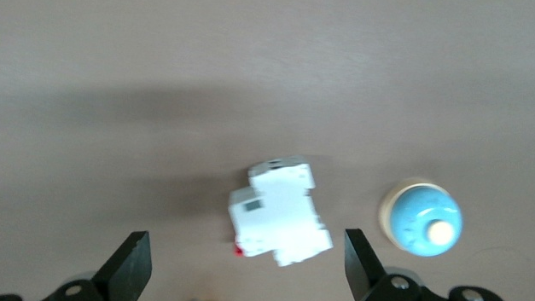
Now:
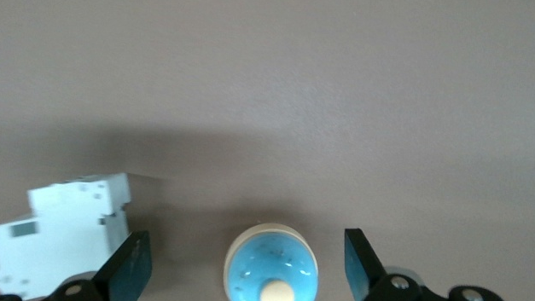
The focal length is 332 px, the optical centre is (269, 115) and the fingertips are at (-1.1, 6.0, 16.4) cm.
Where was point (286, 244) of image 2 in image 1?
[436, 194]
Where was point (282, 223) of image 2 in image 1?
[422, 178]
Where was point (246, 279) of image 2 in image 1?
[414, 222]
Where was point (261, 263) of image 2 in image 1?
[423, 210]
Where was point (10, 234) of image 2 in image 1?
[244, 209]
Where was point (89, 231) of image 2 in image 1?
[299, 201]
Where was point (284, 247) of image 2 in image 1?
[437, 197]
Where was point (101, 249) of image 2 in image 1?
[310, 213]
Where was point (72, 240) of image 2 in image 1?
[288, 209]
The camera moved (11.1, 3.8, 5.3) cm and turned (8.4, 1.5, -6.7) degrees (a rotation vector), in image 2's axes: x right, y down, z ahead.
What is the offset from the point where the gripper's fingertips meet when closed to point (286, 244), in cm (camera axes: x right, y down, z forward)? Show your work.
Match in image 1: (436, 194)
Lens distortion: small
With the camera's turn undone = (436, 194) rotated by (-8.4, -1.5, 6.7) degrees = (420, 266)
Parallax in x = 420 − 286 = 134 px
Pixels from centre = 420 − 269 = 151 px
Depth = (focal length × move right − pixels from centre × move ahead) / parallax = (332 × 11.1 − 151 × 5.3) / 134 = (3685.2 − 800.3) / 134 = 2884.9 / 134 = 21.5 cm
Right of the camera = (x − centre x) × depth / focal length = (286 − 269) × 21.5 / 332 = 1.1 cm
Down from the camera = (y − centre y) × depth / focal length = (244 − 115) × 21.5 / 332 = 8.4 cm
From the fingertips = (right, down, depth) − fingertips = (1.1, 8.4, 21.5) − (-1.1, 6.0, 16.4) = (2.2, 2.4, 5.1) cm
Between the fingers? no
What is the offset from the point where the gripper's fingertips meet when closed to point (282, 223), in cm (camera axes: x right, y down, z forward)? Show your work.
Match in image 1: (422, 178)
Lens distortion: small
With the camera's turn undone = (422, 178) rotated by (-8.4, -1.5, 6.7) degrees = (406, 247)
Parallax in x = 406 − 282 = 124 px
Pixels from centre = 406 − 269 = 137 px
Depth = (focal length × move right − pixels from centre × move ahead) / parallax = (332 × 11.1 − 137 × 5.3) / 124 = (3685.2 − 726.1) / 124 = 2959.1 / 124 = 23.9 cm
Right of the camera = (x − centre x) × depth / focal length = (282 − 269) × 23.9 / 332 = 0.9 cm
Down from the camera = (y − centre y) × depth / focal length = (223 − 115) × 23.9 / 332 = 7.8 cm
From the fingertips = (right, down, depth) − fingertips = (0.9, 7.8, 23.9) − (-1.1, 6.0, 16.4) = (2.0, 1.8, 7.5) cm
Between the fingers? no
